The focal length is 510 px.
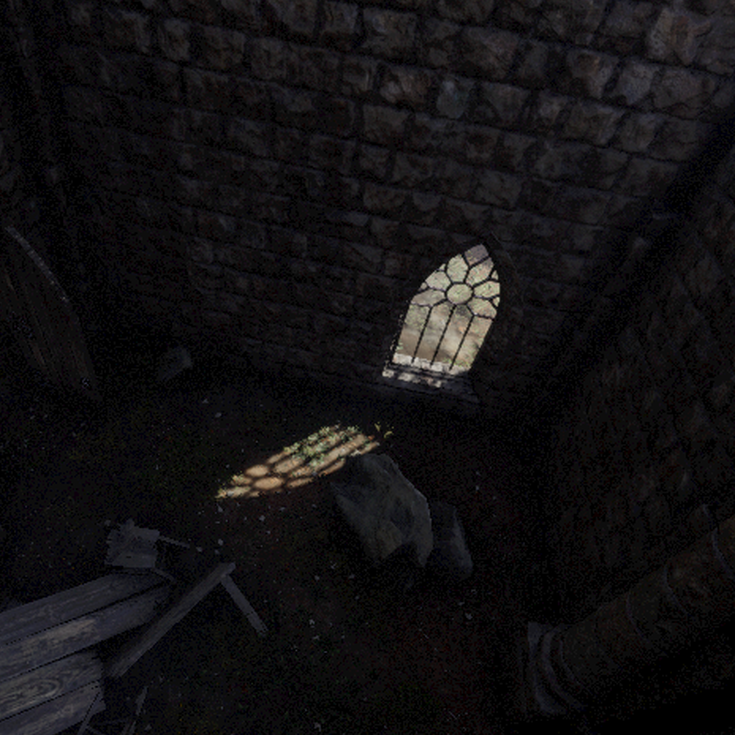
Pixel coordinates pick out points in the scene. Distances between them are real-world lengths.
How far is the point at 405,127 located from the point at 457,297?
6.70 m

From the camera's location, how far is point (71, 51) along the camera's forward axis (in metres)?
6.17

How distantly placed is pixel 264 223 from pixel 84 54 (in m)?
3.01

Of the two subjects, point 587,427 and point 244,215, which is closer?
point 244,215

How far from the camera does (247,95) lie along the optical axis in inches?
252

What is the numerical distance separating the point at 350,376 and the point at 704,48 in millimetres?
6493

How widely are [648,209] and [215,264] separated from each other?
6.28 metres

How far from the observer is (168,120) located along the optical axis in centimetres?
666

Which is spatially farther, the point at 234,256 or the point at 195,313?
the point at 195,313

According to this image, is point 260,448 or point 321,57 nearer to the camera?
point 321,57

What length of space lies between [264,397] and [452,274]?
664cm

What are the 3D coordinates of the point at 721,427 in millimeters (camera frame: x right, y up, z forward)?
(3539, -617, 5440)

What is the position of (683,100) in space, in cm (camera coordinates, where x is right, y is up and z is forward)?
(357, 304, 623)

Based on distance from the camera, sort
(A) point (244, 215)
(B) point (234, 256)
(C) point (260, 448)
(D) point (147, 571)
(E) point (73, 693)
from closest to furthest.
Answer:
(E) point (73, 693), (D) point (147, 571), (A) point (244, 215), (B) point (234, 256), (C) point (260, 448)

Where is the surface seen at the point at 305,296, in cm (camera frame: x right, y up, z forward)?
(-107, 118, 842)

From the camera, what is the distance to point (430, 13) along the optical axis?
574 cm

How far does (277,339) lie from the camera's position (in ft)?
29.9

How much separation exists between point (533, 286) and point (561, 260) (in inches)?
21.6

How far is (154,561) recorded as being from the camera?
6.44m

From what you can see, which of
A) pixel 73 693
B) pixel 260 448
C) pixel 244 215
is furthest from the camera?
pixel 260 448

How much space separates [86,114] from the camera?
668 cm

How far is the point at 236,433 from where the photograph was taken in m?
8.77

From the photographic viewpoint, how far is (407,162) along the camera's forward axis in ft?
22.3
